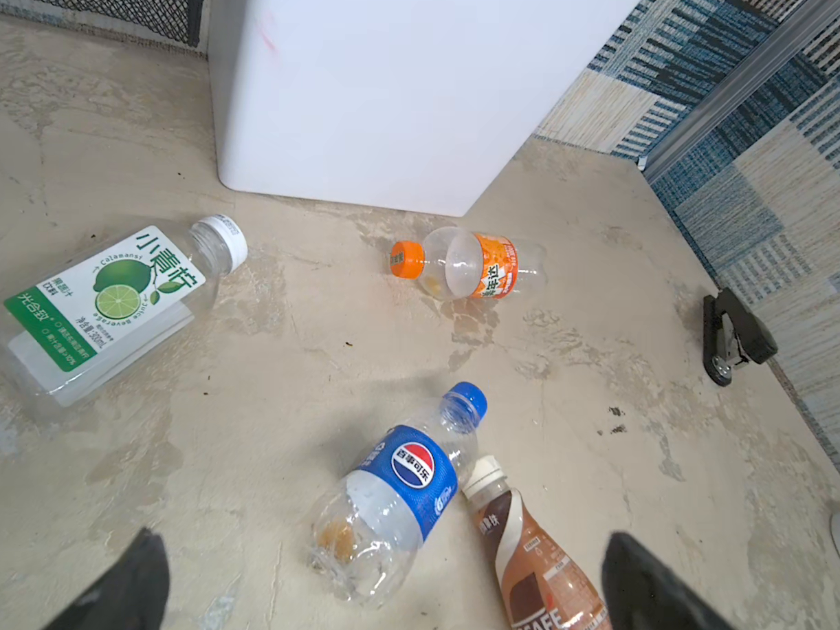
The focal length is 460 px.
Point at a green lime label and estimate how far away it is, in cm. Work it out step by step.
Location: (83, 310)
Edges: (87, 258), (131, 342)
Apparent span = √((131 - 87)² + (342 - 258)²) = 95 px
True span ≈ 5.7 cm
Distance from the camera = focal length · true span / apparent span = 460 · 5.7 / 95 = 27.6 cm
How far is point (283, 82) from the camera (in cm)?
32.4
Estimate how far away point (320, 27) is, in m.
0.30
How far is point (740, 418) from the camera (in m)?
0.55
